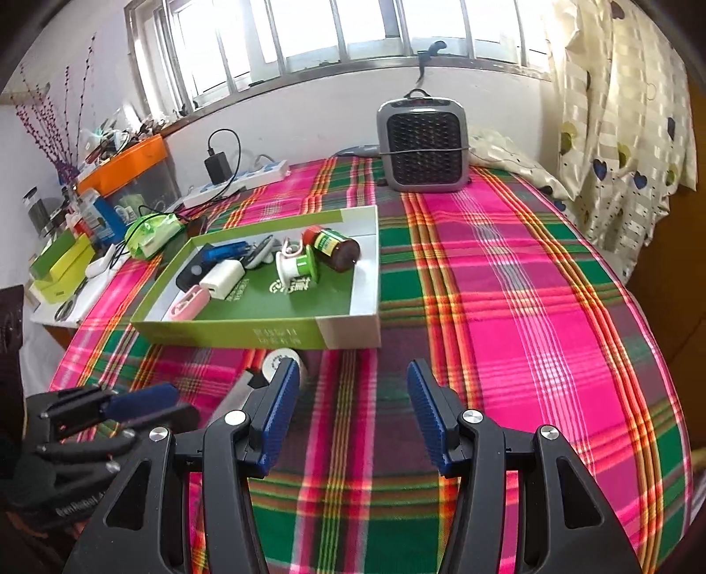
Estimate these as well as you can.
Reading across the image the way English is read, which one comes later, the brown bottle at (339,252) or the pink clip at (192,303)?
the brown bottle
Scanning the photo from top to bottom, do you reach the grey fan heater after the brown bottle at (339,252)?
no
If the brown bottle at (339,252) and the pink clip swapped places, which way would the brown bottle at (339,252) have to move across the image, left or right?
left
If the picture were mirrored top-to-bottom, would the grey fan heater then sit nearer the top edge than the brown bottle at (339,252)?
no
